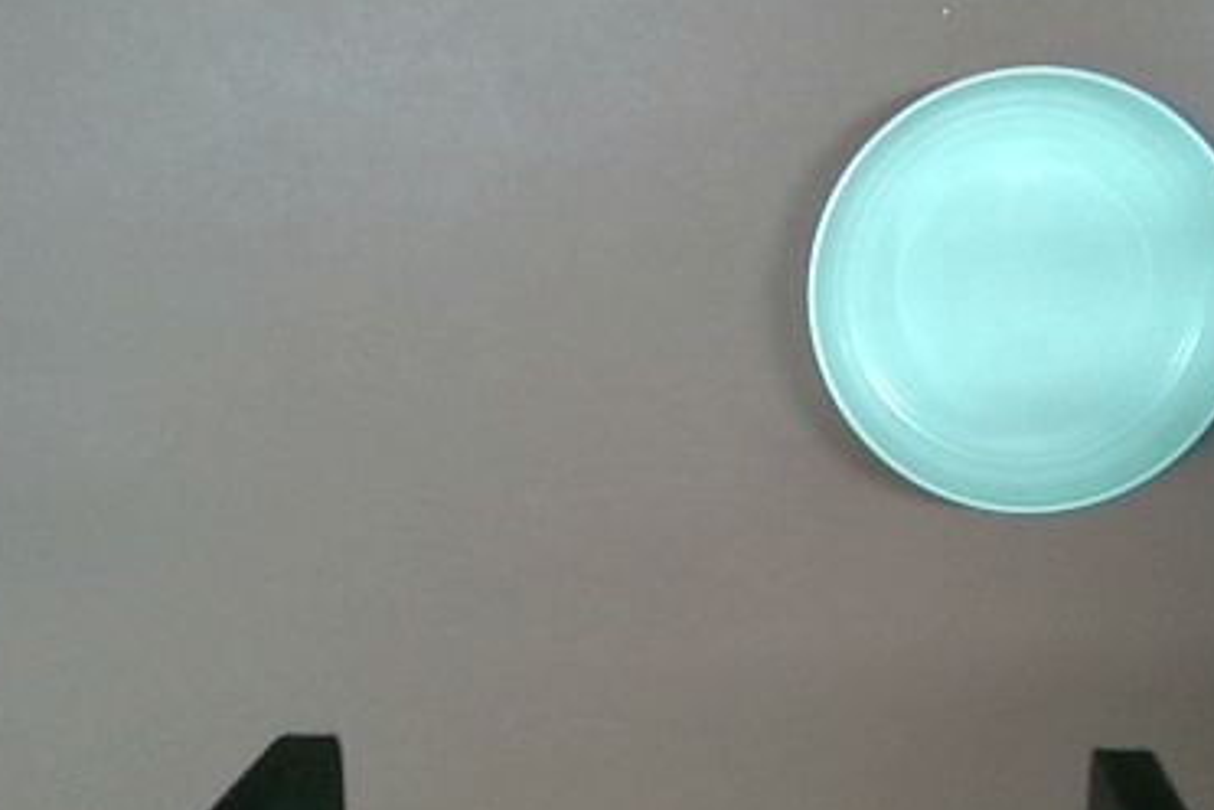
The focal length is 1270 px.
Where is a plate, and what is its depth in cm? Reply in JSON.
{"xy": [1036, 253], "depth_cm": 53.7}
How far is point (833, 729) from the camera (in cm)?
56.9
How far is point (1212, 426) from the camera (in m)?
0.539
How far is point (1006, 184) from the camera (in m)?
0.534
